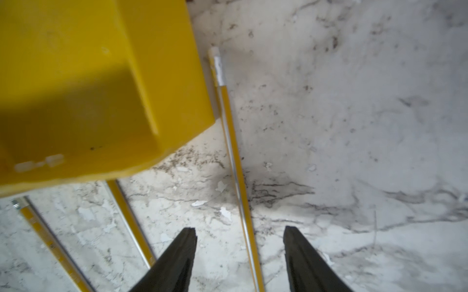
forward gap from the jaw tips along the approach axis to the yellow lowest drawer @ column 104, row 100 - 4.6 cm.
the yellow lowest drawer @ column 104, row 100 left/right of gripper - Left.
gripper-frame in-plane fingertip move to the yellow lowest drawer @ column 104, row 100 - 8.7 cm left, 6.4 cm up.
